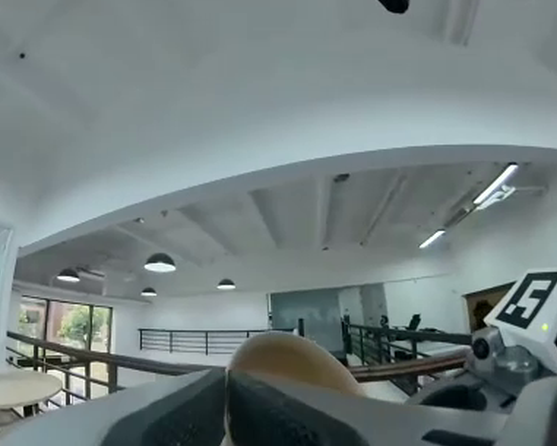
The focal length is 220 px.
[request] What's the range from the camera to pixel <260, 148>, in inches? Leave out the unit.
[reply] 58.7
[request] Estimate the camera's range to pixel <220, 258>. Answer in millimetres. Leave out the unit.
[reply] 7328
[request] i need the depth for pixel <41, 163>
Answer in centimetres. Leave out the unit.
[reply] 207.4
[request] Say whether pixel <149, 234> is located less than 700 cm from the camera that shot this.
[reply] yes
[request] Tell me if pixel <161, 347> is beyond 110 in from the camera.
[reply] yes
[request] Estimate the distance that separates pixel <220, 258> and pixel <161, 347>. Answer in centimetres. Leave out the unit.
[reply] 419.4
